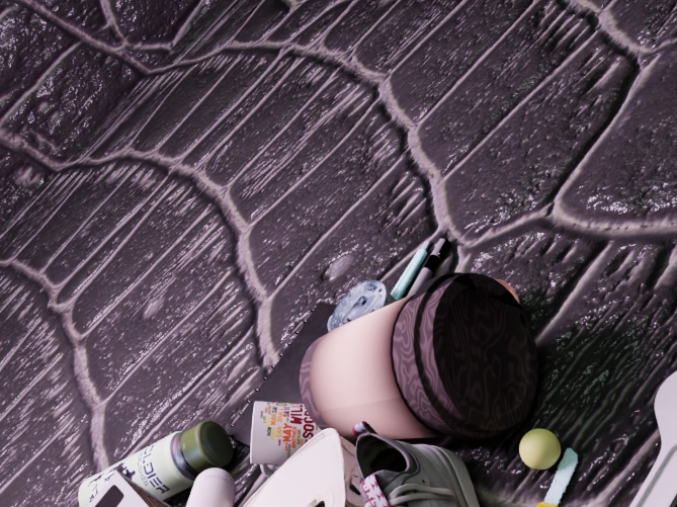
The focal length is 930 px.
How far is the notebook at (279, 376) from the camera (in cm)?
123.9
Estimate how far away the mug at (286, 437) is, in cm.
110.7
